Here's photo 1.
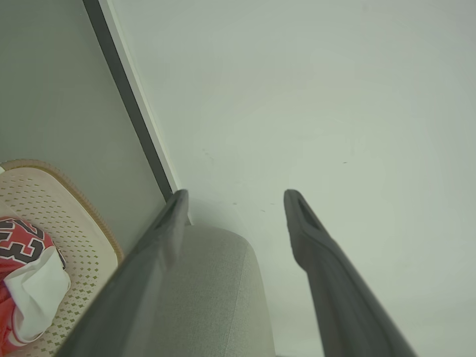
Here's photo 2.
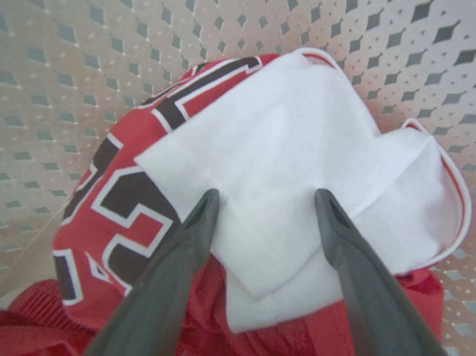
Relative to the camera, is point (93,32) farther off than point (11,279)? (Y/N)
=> N
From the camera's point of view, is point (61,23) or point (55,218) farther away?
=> Point (55,218) sits farther back.
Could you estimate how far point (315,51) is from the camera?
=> The depth is 5.2 inches.
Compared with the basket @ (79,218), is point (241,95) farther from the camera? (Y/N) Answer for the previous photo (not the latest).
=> Y
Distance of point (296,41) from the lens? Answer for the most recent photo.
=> That's 5.5 inches.
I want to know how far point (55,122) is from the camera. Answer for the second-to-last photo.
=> It's roughly 19.2 inches from the lens.
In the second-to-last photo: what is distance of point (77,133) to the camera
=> Maybe 21.3 inches.
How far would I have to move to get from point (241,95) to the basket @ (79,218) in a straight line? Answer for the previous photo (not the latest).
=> Estimated: 17.8 inches.
